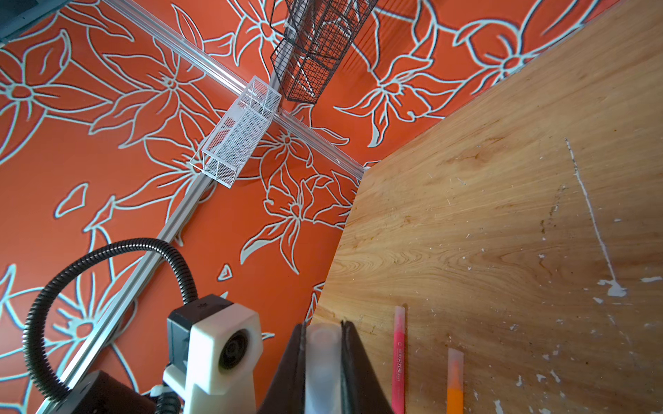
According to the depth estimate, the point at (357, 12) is 45.2cm from the camera.
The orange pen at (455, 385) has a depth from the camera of 25.8cm.
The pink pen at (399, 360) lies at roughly 33.2cm from the camera.
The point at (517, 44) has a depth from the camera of 41.9cm.
